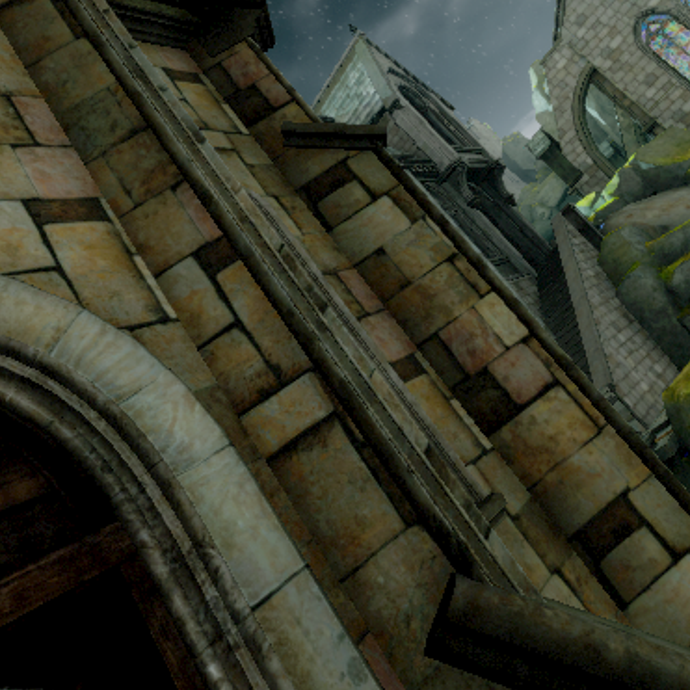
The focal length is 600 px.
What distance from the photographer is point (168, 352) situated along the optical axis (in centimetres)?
301

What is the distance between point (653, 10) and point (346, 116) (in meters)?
15.1

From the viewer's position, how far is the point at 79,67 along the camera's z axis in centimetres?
367

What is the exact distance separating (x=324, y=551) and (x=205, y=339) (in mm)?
1186

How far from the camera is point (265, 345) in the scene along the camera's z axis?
3.11 meters

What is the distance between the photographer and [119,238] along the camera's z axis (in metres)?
3.28

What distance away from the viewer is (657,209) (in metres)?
22.2

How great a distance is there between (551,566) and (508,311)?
1.93m

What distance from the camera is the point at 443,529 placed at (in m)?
2.78

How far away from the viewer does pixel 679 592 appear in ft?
14.6

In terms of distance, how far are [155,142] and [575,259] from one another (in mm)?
19329

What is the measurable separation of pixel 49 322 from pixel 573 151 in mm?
31583

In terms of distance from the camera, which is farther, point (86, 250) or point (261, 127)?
point (261, 127)

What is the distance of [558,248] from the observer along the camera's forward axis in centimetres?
2161

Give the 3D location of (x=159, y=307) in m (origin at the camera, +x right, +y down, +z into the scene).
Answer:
(-0.98, -0.22, 3.14)

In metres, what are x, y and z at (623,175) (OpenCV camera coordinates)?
(11.77, -7.26, 24.40)

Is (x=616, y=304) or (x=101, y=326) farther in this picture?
(x=616, y=304)

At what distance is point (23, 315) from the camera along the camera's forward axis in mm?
2619

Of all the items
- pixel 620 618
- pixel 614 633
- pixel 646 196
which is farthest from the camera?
pixel 646 196

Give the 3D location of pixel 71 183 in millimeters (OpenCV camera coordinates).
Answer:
(-1574, -945, 3322)

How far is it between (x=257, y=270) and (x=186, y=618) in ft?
5.33

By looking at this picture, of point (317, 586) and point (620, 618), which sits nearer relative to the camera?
point (317, 586)

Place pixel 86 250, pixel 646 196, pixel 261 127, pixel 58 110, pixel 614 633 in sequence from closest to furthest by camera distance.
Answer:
1. pixel 614 633
2. pixel 86 250
3. pixel 58 110
4. pixel 261 127
5. pixel 646 196
